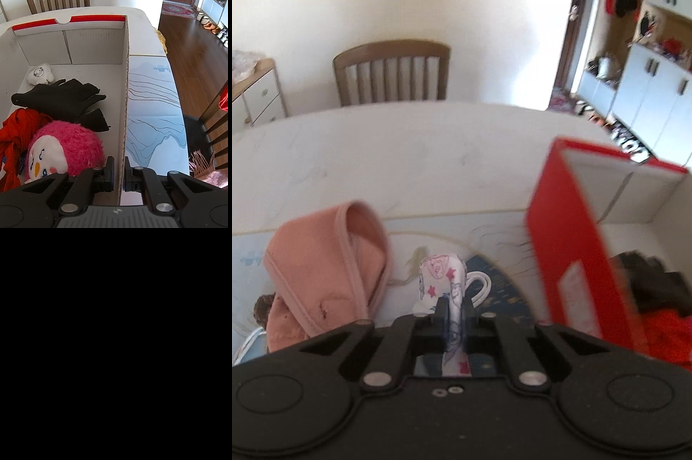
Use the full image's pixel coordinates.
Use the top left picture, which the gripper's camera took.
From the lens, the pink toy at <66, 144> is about 13.8 centimeters away.
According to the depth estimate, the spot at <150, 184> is 7.1 centimeters from the camera.
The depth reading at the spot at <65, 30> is 23.5 centimeters.
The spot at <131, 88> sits 27.4 centimeters from the camera.
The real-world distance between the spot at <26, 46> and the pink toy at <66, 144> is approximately 23.9 centimeters.
